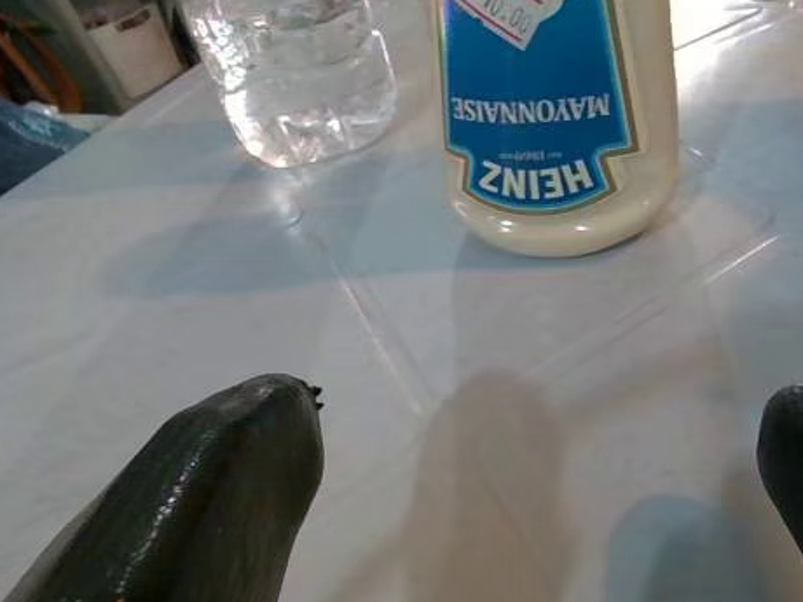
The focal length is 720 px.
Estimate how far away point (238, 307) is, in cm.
19.5
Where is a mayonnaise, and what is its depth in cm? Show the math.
Position in the image: (550, 93)
Edge pixels: (442, 109), (674, 93)
Size in the image = √((674 - 442)² + (109 - 93)²) = 233 px
Actual size ≈ 5.2 cm
Distance = focal length × actual size / size in the image = 720 × 5.2 / 233 = 16.1 cm
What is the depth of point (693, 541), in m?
0.118
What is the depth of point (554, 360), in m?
0.156
